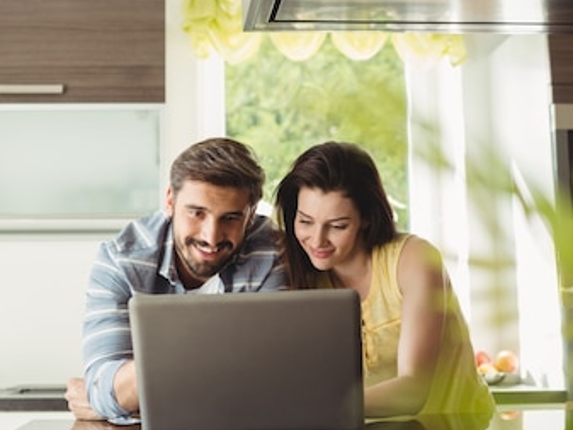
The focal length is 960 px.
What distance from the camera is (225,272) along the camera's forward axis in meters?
2.32

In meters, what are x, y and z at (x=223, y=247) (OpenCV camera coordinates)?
(-0.15, 0.08, 2.23)

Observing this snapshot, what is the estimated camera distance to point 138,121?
11.5ft

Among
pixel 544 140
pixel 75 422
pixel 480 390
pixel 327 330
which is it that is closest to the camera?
pixel 327 330

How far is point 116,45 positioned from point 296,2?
1.53 meters

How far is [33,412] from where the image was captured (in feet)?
9.82

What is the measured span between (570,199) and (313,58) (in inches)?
152

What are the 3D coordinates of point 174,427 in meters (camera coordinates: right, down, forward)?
(-0.17, 0.33, 1.47)

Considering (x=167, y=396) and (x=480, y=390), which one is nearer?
(x=167, y=396)

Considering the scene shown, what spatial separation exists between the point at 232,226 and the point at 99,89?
1430 millimetres

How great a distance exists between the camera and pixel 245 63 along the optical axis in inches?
158

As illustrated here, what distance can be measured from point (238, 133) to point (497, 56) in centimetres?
108

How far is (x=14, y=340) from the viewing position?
3.67 metres

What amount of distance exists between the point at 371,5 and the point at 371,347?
791 millimetres

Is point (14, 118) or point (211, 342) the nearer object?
point (211, 342)

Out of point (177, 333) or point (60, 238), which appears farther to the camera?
point (60, 238)

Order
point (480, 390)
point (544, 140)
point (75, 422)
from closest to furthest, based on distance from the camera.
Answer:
point (75, 422)
point (480, 390)
point (544, 140)

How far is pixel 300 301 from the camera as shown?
1408 mm

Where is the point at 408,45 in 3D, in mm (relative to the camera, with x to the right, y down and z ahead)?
(473, -661, 3813)

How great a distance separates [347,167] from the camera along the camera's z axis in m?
2.21

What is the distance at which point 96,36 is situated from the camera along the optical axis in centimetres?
346

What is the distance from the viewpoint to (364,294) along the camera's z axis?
2296mm

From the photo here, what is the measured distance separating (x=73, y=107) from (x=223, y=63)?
0.77m
